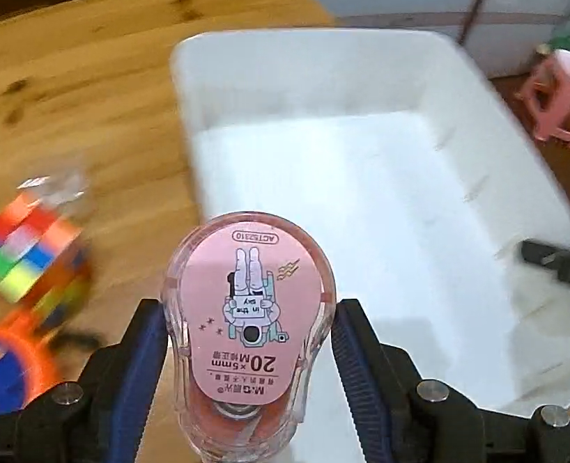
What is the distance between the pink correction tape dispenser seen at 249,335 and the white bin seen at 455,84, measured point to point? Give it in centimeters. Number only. 34.3
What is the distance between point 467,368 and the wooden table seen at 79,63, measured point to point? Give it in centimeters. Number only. 45.4
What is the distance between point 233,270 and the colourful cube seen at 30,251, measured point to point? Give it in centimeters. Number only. 17.4
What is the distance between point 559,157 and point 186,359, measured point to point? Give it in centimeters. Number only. 184.4
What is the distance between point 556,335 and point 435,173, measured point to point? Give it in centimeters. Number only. 18.1
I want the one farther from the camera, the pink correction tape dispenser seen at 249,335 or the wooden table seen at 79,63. wooden table
